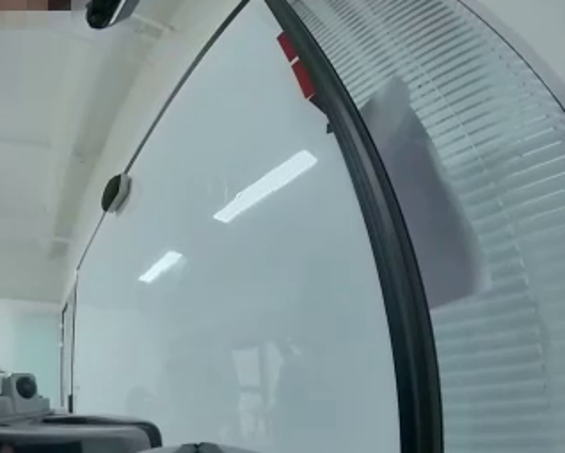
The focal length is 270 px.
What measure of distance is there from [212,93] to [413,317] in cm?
38.5

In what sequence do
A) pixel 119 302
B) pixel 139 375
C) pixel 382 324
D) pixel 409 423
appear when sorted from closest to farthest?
pixel 409 423, pixel 382 324, pixel 139 375, pixel 119 302

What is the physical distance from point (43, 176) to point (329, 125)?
3573 millimetres

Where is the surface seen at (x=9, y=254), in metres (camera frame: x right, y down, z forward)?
(-4.529, 0.129, 3.124)

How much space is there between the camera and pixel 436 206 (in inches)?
6.56

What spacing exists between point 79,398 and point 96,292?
46.4 centimetres

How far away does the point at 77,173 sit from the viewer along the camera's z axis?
2.744m

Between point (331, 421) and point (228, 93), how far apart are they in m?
0.378

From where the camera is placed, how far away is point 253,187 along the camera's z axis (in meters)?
0.271

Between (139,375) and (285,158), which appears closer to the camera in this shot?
(285,158)

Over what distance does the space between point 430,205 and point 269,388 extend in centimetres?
16.9

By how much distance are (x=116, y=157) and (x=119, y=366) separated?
7.249 ft

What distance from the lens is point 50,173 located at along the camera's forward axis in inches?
96.95

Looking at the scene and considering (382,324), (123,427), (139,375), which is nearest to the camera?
(123,427)

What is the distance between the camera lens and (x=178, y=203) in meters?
0.379

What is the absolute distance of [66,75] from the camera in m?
1.755

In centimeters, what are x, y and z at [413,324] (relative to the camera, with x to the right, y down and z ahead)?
(7.2, 4.7, 13.9)

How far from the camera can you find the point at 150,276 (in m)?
0.391

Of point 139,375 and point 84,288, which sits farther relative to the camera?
point 84,288

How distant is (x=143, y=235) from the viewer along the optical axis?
1.478 ft

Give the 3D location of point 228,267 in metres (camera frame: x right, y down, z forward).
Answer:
(-0.053, 0.039, 0.265)

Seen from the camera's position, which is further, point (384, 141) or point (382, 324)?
point (384, 141)

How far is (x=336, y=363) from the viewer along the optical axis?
16.1 cm
